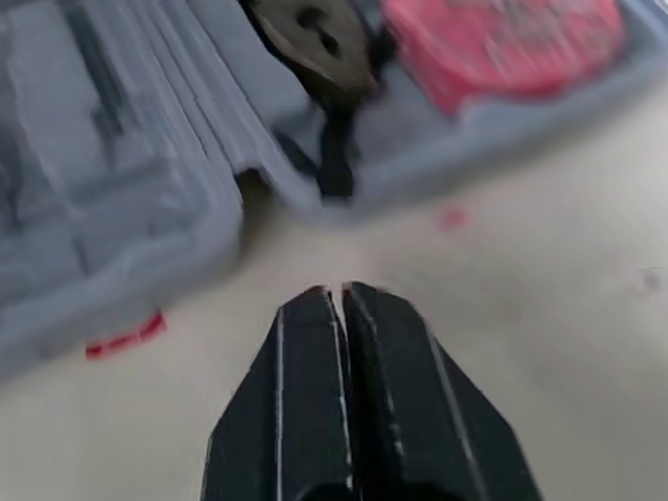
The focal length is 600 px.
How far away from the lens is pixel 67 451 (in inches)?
4.93

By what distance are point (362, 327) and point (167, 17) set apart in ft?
0.408

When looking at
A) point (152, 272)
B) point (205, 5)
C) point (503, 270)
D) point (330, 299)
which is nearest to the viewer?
point (330, 299)

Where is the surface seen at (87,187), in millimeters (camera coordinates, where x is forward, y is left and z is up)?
(144, 61, 16)

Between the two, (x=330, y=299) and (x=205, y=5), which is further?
(x=205, y=5)

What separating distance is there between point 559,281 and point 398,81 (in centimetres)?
6.6

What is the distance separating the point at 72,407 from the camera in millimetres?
129

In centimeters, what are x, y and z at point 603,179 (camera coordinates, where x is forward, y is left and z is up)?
(15.9, -6.9, 1.8)

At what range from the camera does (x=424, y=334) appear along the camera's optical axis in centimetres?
7.6

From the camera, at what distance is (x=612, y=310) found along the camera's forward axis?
14.3 centimetres

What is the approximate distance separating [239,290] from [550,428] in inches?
2.98

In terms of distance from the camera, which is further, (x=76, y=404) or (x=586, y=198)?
(x=586, y=198)

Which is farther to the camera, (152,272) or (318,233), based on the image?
(318,233)

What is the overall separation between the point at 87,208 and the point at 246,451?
103 millimetres

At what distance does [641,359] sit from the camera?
0.137 meters

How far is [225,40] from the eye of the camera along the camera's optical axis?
16.2 cm

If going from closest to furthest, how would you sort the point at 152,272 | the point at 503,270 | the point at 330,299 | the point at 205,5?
the point at 330,299 < the point at 152,272 < the point at 503,270 < the point at 205,5

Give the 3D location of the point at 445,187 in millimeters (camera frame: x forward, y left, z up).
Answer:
(155, -28, 16)

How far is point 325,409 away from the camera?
0.064 metres

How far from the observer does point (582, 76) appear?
15.3cm

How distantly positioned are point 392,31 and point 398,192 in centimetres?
5.3

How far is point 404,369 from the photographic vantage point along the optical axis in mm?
70
